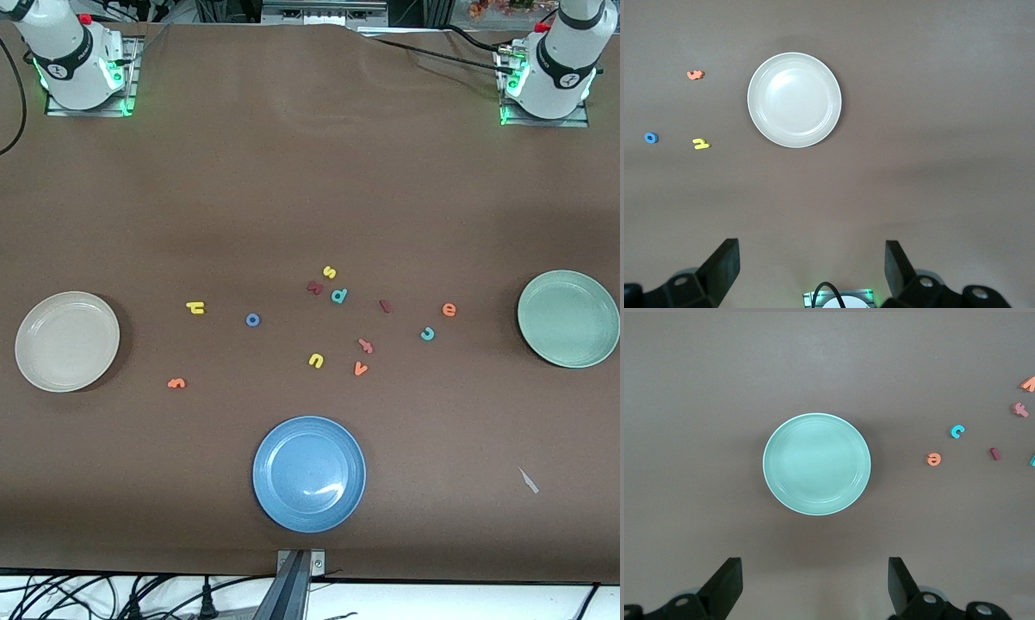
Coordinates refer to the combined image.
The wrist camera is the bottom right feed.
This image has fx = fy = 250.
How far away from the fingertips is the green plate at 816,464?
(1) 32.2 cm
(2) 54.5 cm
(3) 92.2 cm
(1)

